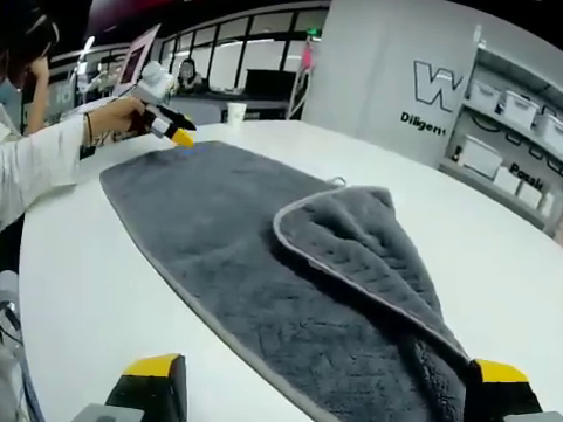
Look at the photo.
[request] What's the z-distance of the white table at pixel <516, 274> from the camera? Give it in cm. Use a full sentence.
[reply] The white table at pixel <516, 274> lies at roughly 29 cm from the camera.
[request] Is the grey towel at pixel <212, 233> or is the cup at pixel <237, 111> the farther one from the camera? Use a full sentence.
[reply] As for the grey towel at pixel <212, 233> and the cup at pixel <237, 111>, the farther away is the cup.
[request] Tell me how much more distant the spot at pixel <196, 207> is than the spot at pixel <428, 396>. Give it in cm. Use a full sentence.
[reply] The spot at pixel <196, 207> is more remote from the camera than the spot at pixel <428, 396> by 20 cm.
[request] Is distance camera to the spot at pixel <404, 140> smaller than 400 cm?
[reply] yes
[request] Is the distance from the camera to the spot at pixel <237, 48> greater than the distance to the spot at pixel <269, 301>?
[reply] yes
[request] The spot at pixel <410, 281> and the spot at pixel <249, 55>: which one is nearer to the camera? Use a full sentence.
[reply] Weighing the spot at pixel <410, 281> against the spot at pixel <249, 55> for camera distance, the nearer is the spot at pixel <410, 281>.
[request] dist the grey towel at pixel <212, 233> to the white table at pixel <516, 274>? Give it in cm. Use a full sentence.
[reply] The grey towel at pixel <212, 233> and the white table at pixel <516, 274> sit about 51 cm from each other.
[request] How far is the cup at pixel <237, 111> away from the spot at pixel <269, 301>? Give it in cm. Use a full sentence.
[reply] The distance of the cup at pixel <237, 111> from the spot at pixel <269, 301> is about 82 cm.
